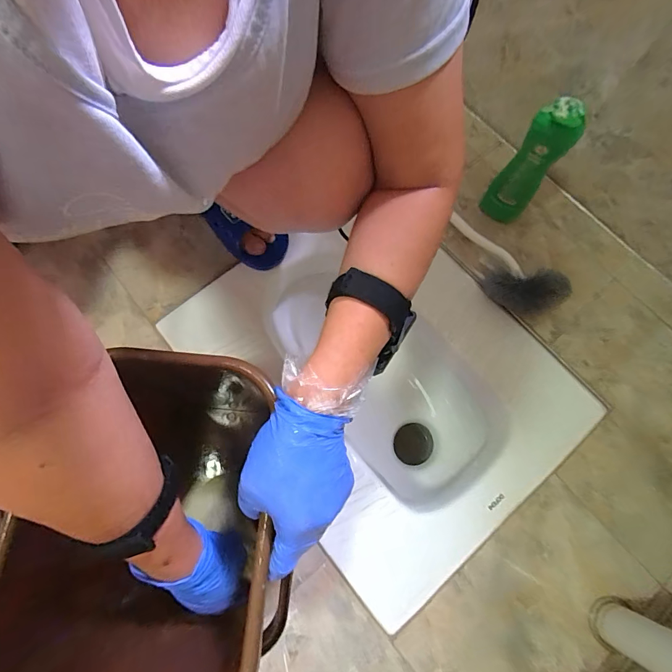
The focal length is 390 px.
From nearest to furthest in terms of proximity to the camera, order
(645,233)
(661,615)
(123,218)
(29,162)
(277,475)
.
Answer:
(29,162) → (123,218) → (277,475) → (661,615) → (645,233)

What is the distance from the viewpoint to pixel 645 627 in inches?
16.19

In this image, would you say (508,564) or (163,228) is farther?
(163,228)

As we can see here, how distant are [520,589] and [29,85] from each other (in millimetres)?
631

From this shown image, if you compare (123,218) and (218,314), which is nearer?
(123,218)

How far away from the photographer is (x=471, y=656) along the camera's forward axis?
46.2 cm

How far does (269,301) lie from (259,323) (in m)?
0.041

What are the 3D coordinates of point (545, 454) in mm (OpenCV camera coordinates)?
(286, 161, 528)

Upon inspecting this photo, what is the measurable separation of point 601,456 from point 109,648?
65.6cm

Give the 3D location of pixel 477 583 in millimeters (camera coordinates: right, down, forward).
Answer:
(178, 310, 486)

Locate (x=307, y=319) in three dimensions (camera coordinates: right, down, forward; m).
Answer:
(-0.051, -0.030, 0.707)

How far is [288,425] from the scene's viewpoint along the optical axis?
0.895 feet

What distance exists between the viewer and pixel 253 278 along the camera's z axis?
606mm

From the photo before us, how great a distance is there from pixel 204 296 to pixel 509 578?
0.564 meters

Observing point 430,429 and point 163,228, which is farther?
point 430,429

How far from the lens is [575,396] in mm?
557

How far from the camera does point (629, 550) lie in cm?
49.9

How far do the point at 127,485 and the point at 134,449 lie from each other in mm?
22

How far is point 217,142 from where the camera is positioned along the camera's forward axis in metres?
0.213

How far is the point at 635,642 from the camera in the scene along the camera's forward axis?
1.367 ft

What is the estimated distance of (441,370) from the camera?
69.0cm

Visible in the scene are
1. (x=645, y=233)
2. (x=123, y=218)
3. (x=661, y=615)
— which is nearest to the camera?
(x=123, y=218)

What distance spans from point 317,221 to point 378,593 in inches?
17.64
